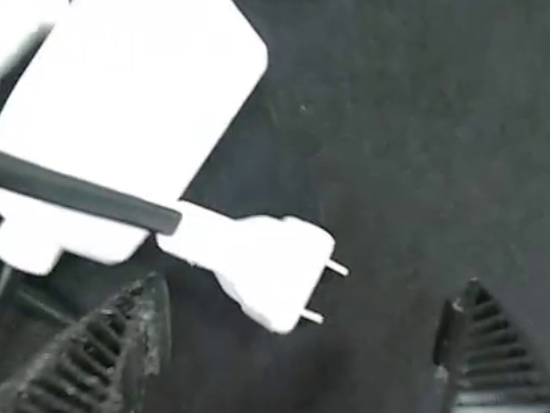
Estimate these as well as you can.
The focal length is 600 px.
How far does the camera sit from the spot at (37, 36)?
around 4 inches

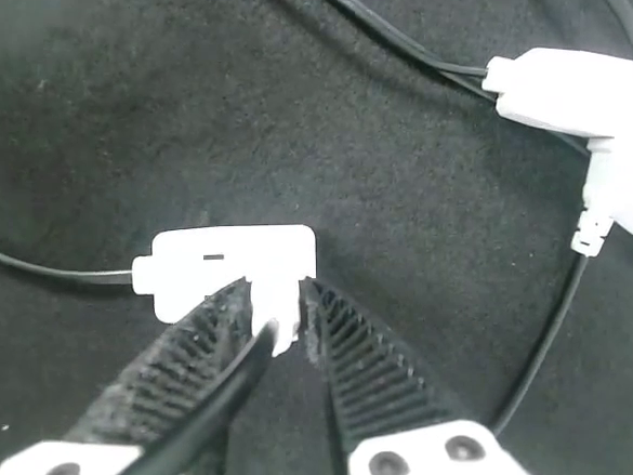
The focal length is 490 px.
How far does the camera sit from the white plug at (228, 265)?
around 6 inches

